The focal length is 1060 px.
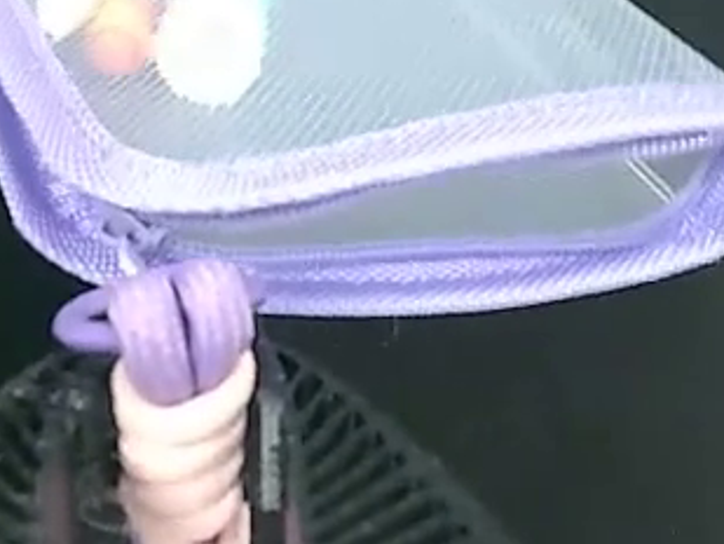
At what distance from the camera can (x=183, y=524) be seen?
0.415ft

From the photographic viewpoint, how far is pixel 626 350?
0.38 meters

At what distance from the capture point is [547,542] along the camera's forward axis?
364 mm

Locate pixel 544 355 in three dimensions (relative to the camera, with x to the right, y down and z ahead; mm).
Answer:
(60, 27, 366)

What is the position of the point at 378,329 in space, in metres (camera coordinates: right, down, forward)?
(0.005, 0.018, 0.341)

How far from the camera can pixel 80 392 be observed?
116 mm

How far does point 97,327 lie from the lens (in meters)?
0.12

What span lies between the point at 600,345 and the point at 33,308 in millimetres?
191

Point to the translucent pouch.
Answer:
[352, 15]

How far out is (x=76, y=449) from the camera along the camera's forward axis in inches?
4.41

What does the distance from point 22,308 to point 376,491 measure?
0.21 metres

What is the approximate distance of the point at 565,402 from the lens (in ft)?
1.21

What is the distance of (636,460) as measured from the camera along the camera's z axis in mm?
379

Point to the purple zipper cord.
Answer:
(176, 331)

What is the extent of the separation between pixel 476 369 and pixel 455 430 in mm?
21

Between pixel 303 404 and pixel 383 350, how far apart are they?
221mm
